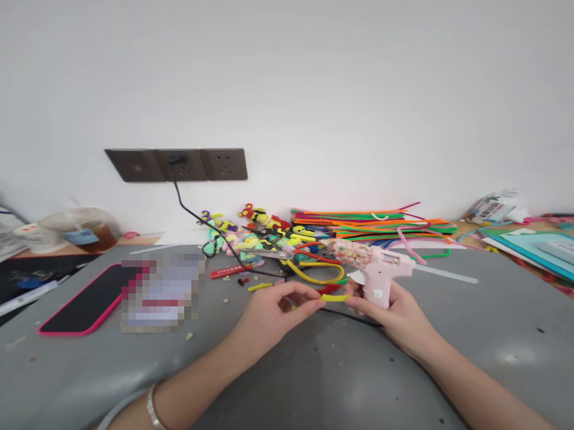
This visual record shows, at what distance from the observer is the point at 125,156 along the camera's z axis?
348 millimetres

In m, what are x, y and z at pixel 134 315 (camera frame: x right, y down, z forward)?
(-0.222, 0.193, 0.263)

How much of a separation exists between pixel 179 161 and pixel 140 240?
0.317 m

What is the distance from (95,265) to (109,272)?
69 mm

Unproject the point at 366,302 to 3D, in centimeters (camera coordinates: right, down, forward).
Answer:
(9.6, 14.1, 22.9)

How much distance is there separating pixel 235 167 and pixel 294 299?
33.7 cm

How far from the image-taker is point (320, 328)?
26.1cm

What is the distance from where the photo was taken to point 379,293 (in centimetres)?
22.9

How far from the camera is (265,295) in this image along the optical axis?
8.81 inches

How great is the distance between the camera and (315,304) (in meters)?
0.228

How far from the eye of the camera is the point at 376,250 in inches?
9.02

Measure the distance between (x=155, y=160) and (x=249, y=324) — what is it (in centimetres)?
40.1

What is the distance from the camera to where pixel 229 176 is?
39.6 cm

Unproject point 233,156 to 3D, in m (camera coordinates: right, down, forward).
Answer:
(-0.106, -0.154, 0.368)

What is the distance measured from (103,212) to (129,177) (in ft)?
0.535

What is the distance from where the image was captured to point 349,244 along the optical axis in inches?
9.34

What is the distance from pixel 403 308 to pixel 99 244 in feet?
2.043

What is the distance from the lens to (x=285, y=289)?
236 millimetres
